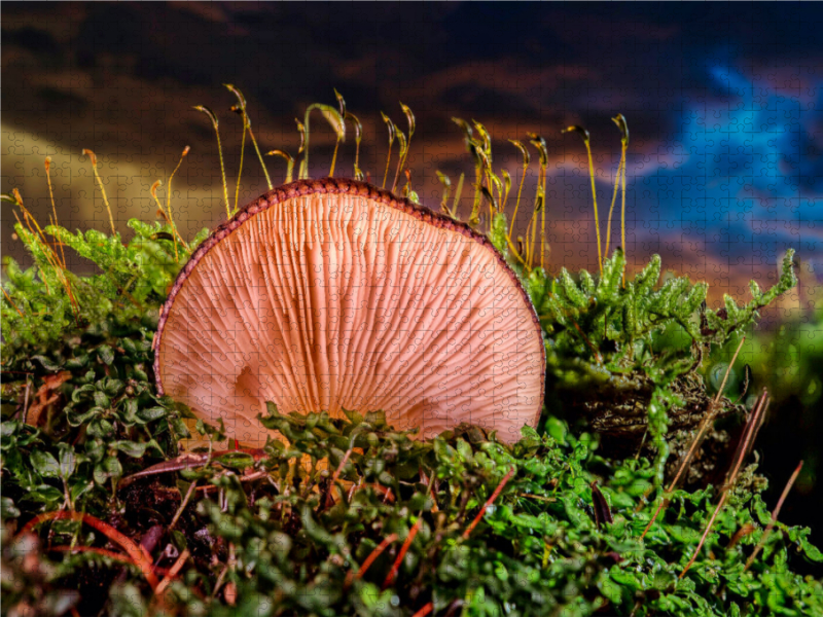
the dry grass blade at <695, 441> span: 3.2 cm
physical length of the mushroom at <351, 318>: 4.7 cm
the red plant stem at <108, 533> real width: 0.1 cm
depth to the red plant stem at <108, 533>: 7.1 cm
